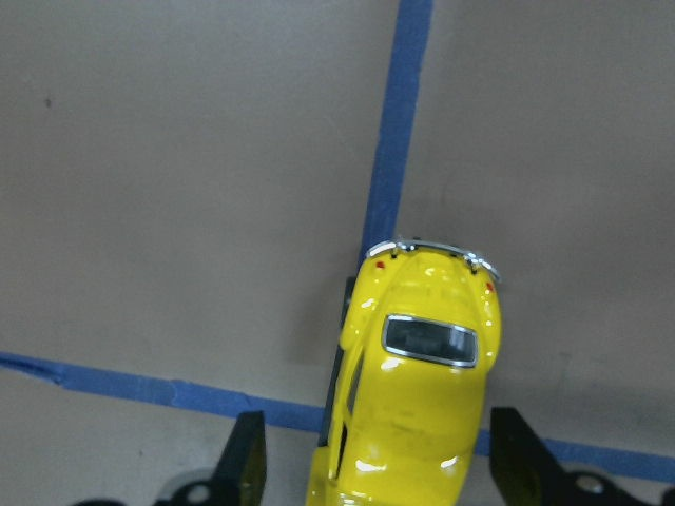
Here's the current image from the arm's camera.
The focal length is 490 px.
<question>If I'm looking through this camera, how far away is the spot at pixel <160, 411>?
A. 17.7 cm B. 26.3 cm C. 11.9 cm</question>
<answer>A</answer>
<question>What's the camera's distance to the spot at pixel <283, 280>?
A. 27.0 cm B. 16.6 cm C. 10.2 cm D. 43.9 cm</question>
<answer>B</answer>
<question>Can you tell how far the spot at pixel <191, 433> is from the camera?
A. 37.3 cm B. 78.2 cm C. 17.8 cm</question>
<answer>C</answer>
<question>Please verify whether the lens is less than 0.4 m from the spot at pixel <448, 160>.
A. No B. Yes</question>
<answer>B</answer>
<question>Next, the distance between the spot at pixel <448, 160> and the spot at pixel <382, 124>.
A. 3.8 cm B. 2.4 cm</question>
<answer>B</answer>
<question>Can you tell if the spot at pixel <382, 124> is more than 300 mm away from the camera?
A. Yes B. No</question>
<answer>B</answer>
